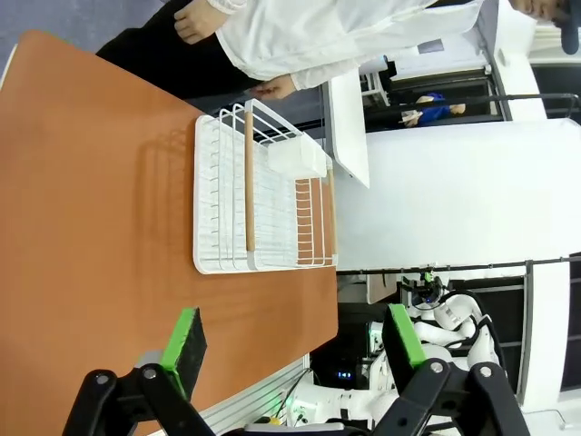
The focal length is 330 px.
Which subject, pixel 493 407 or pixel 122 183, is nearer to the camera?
pixel 493 407

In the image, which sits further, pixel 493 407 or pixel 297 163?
pixel 297 163

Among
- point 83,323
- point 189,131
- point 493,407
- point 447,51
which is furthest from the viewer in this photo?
point 447,51

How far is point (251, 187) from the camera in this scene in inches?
20.78

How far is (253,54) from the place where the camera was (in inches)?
26.74

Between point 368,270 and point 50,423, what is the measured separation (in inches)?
68.30

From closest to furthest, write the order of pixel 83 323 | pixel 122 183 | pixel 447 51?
pixel 83 323
pixel 122 183
pixel 447 51

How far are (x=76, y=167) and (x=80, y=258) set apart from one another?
12.3 cm

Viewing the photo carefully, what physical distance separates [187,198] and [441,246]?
1.59 metres

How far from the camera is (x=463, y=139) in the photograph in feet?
5.82

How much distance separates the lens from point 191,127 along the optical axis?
0.60 meters

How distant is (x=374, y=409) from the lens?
0.92 m

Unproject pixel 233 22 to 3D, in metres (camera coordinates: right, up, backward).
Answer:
(-0.121, 0.431, -0.611)

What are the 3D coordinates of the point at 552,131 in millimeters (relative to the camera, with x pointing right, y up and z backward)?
(1658, 579, -1551)

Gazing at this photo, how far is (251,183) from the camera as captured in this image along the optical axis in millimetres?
527

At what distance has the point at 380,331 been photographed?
207.9 centimetres

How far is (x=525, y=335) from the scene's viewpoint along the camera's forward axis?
2752 millimetres

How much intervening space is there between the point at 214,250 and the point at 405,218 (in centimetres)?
146.9

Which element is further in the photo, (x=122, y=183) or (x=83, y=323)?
(x=122, y=183)

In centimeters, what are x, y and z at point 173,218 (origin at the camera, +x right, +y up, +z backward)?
(-20.1, 0.8, -54.6)

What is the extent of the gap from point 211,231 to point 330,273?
2.239 feet

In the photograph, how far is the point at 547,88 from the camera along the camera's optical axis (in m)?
3.32

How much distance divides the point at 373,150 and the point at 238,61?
1.44m
